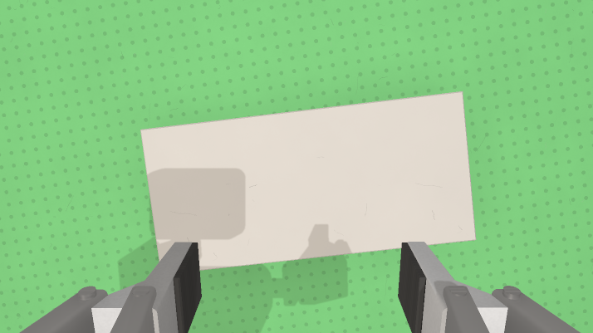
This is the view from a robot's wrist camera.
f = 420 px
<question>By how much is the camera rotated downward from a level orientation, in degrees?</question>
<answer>85 deg</answer>
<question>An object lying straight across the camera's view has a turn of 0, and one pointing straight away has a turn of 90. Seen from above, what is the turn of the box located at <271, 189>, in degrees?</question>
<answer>7 deg</answer>
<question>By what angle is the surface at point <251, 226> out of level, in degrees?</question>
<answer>0 deg</answer>
